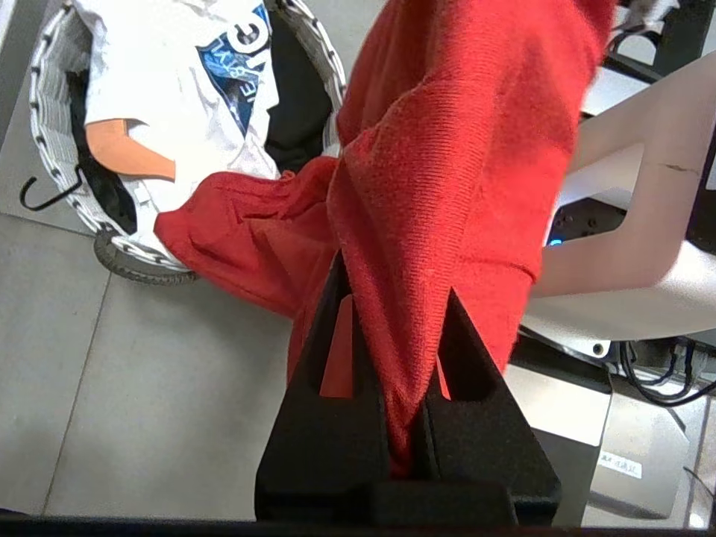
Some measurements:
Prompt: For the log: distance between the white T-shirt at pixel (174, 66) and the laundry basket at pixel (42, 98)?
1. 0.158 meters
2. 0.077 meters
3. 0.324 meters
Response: 1. 0.158 meters

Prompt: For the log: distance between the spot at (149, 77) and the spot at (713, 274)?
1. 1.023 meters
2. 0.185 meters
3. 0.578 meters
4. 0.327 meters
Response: 3. 0.578 meters

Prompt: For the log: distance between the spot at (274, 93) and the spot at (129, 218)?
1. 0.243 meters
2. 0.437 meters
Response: 1. 0.243 meters

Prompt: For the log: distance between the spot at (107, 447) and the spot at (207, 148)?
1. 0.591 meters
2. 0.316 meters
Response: 1. 0.591 meters

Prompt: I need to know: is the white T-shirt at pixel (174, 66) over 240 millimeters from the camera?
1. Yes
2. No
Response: 1. Yes

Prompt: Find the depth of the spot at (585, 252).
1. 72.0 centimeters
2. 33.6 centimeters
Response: 2. 33.6 centimeters

